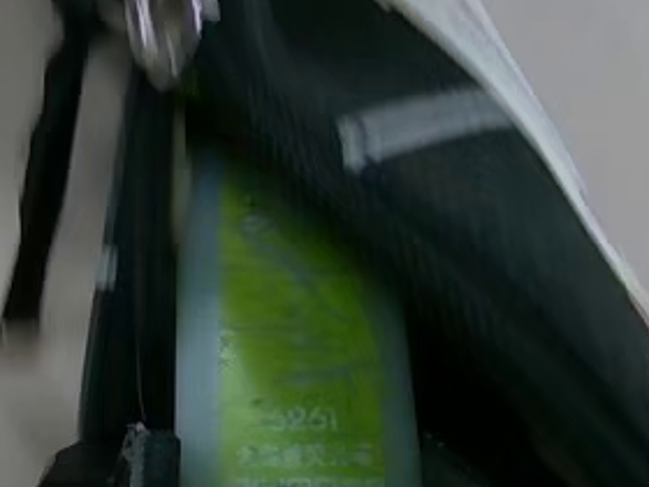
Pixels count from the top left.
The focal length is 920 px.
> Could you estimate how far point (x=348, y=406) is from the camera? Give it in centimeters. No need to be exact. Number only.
9
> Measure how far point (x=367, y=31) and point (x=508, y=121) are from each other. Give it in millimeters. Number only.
17
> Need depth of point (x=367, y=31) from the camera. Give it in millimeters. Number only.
95
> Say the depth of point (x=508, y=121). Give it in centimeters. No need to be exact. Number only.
9
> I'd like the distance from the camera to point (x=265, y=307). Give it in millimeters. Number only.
90
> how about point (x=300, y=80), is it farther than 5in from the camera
no
